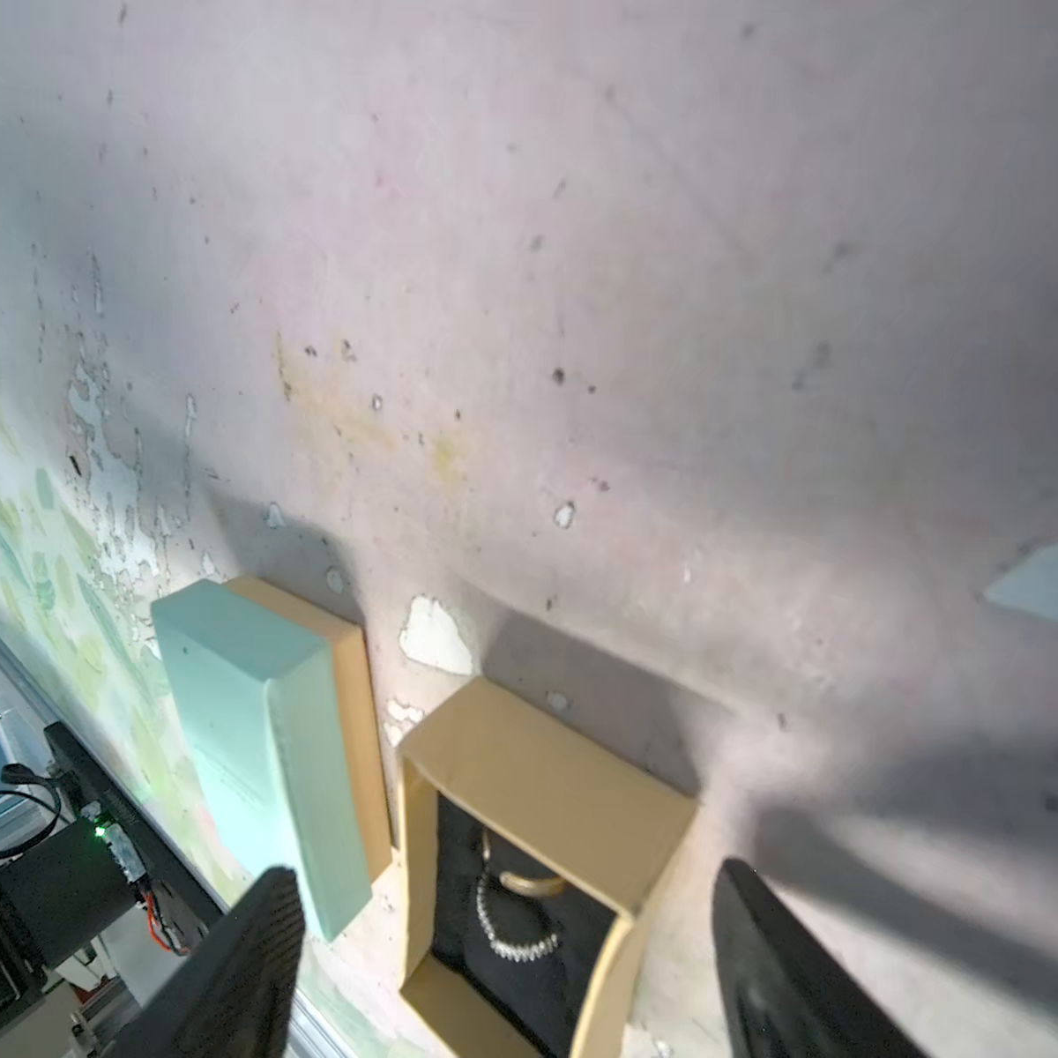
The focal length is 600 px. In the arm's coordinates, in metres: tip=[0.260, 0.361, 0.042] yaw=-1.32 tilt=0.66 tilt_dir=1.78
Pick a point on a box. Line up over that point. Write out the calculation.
Box: at (549, 770)
Going straight down, the gripper lands at: (584, 773)
Gap right in the image ≈ -0.001 m
Gap up in the image ≈ 0.008 m
Image right, in the arm's axes = (cos(yaw), sin(yaw)) = (cos(-1.32), sin(-1.32)) = (0.248, -0.969)
Image up, in the arm's axes = (-sin(yaw), cos(yaw)) = (0.969, 0.248)
Move = gap right * image right + gap up * image up = -0.001 * (0.248, -0.969) + 0.008 * (0.969, 0.248) = (0.008, 0.003) m
New position = tip + move = (0.260, 0.361) + (0.008, 0.003) = (0.268, 0.364) m
Length of the move = sqrt(0.008^2 + 0.003^2) = 0.009 m
Already lined up (within 0.02 m)? 0.009 < 0.02, so yes
